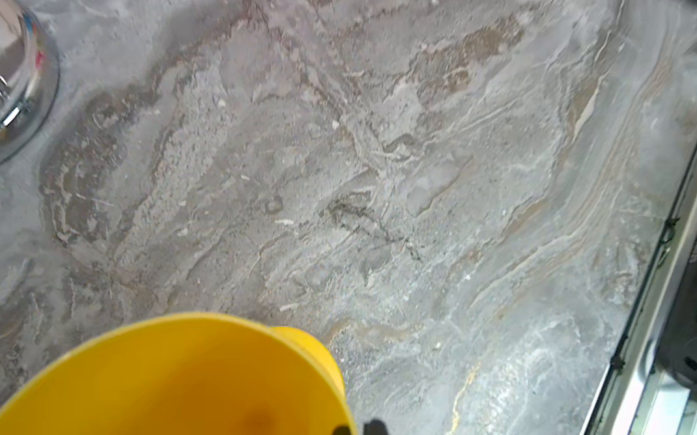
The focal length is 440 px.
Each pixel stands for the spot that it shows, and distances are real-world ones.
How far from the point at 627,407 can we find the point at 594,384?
0.088 feet

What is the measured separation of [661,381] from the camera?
30.7cm

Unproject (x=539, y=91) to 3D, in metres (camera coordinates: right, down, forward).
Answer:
(0.159, -0.098, 0.356)

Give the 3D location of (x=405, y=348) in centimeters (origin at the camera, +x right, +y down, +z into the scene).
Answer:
(3.8, 8.1, 29.5)

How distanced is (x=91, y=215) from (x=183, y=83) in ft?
0.36

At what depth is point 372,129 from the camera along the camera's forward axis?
13.15 inches

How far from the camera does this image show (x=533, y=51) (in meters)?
0.37

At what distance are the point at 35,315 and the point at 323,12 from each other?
0.945 feet

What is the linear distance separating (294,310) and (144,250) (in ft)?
0.35

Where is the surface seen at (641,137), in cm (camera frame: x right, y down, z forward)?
(24.3, -6.3, 35.4)

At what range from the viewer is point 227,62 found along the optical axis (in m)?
0.34

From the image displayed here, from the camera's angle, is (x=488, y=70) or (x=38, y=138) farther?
(x=488, y=70)

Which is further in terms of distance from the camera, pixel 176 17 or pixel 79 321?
pixel 176 17

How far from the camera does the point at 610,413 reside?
298 millimetres

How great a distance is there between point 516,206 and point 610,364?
12.0 cm

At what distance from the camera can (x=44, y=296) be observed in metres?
0.28

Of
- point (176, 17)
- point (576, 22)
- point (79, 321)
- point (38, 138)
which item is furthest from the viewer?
point (576, 22)

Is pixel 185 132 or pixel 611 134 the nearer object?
pixel 185 132

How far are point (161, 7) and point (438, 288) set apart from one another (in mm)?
296

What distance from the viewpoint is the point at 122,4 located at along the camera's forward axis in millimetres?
344

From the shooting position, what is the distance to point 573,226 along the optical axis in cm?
32.8

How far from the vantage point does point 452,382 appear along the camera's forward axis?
0.29m

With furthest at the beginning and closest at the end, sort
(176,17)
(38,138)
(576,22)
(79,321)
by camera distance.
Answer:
(576,22), (176,17), (38,138), (79,321)
